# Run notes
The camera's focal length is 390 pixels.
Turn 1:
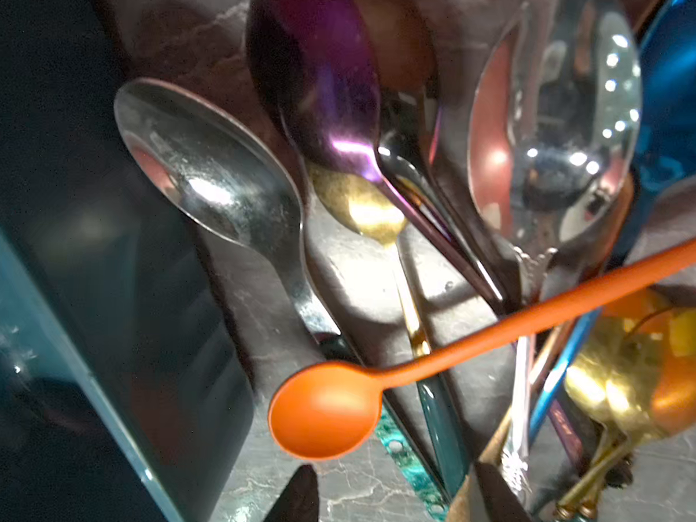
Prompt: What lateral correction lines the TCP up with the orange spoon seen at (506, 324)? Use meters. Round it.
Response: 0.04 meters to the right

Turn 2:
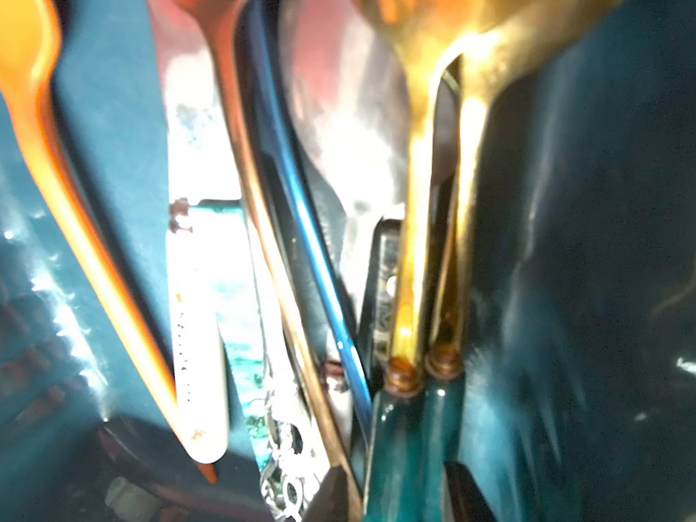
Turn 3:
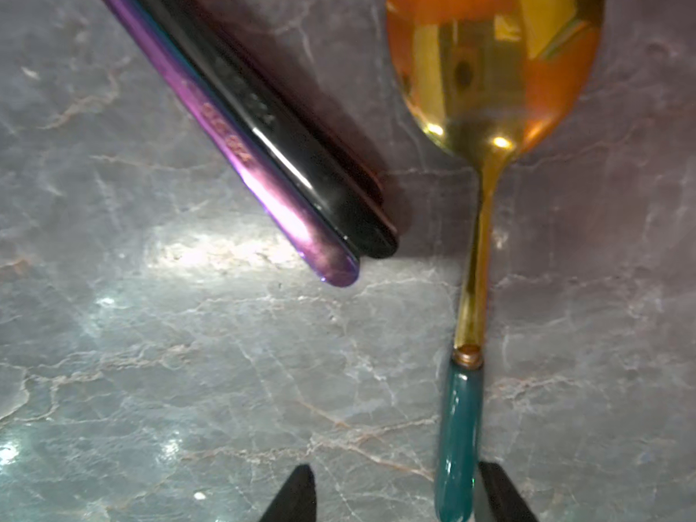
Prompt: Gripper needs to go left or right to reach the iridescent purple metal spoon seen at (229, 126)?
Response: left

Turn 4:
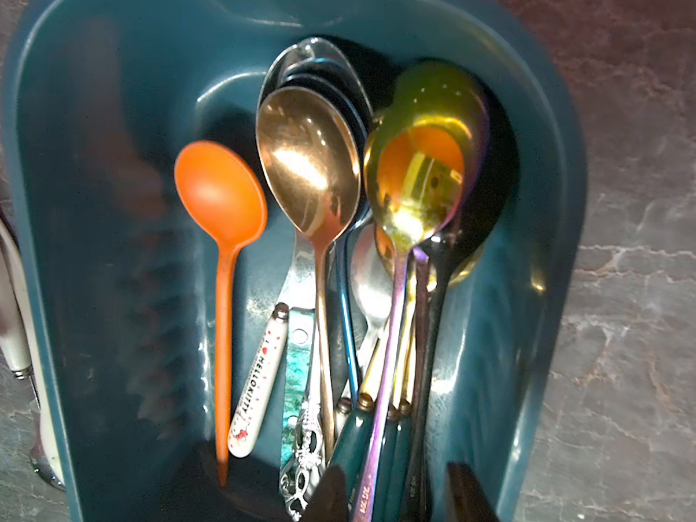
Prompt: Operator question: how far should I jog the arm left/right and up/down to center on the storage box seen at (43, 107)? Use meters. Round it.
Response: 0.11 meters to the left / 0.08 meters up

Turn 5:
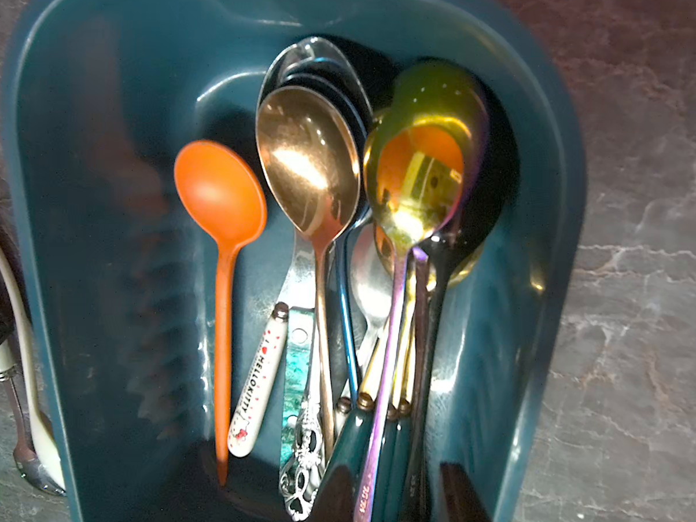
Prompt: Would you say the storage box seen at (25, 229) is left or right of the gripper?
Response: left

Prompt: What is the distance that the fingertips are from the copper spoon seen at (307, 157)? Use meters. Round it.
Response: ~0.10 meters

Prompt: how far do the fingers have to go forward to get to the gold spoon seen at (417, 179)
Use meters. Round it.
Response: ~0.06 meters

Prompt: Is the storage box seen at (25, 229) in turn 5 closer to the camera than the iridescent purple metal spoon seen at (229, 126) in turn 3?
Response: no

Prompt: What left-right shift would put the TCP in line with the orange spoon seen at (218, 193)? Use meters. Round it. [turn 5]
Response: 0.07 meters to the left

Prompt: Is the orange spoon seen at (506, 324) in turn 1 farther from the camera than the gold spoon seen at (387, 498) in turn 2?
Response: yes

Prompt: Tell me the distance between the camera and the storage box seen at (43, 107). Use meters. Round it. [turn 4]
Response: ~0.12 meters

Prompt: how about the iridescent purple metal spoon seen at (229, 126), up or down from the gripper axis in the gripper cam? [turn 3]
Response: up

